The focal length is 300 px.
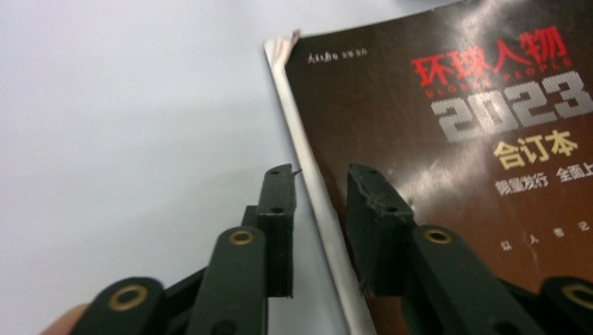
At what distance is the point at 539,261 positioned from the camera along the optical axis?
0.340 feet

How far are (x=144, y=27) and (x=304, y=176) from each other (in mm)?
129

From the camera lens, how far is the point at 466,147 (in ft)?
0.444

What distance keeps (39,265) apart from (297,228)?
88 millimetres

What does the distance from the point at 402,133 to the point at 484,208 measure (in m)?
0.046

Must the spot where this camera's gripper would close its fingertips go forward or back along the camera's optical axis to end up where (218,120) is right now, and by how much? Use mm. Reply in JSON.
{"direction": "forward", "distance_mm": 28}

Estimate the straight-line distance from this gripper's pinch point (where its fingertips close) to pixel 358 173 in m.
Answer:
0.022

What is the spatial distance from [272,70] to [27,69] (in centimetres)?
11.6

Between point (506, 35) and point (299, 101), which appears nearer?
point (299, 101)

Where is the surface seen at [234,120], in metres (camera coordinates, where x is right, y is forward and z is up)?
(-0.029, 0.143, 0.022)

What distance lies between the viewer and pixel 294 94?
150 millimetres

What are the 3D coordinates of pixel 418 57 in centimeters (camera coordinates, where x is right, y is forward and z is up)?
(6.9, 16.9, 6.2)

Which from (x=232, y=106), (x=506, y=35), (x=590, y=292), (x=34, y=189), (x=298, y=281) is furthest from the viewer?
(x=506, y=35)

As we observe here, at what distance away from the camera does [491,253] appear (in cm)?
10.5

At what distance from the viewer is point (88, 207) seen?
11.4 cm

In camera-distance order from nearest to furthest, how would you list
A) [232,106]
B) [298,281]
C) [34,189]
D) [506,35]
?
[298,281] < [34,189] < [232,106] < [506,35]

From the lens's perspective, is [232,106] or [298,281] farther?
[232,106]

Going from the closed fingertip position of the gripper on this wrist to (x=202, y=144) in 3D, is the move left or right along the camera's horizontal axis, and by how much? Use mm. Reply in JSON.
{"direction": "left", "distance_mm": 51}

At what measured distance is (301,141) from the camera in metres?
0.130

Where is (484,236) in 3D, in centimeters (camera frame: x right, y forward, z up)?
(6.9, 10.9, -2.5)

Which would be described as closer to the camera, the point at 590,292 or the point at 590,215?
the point at 590,292

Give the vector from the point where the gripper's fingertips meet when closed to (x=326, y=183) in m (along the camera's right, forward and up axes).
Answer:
(0.002, 0.002, 0.002)

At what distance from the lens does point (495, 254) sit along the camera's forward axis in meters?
0.105

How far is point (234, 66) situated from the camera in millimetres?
161

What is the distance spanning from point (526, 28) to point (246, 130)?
16.9 cm

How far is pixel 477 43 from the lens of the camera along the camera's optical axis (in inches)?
6.63
